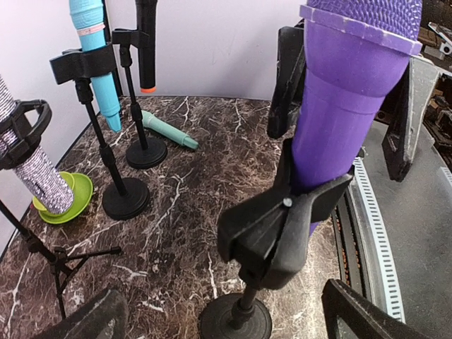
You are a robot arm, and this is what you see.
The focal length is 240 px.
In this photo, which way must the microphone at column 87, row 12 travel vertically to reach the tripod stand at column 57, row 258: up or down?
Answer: Down.
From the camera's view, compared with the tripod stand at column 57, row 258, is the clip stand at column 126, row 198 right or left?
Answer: Right.
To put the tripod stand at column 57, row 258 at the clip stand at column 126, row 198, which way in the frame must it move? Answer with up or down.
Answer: Up.
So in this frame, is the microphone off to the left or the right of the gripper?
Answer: Left.
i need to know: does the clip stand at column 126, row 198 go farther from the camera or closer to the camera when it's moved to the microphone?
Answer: Closer.
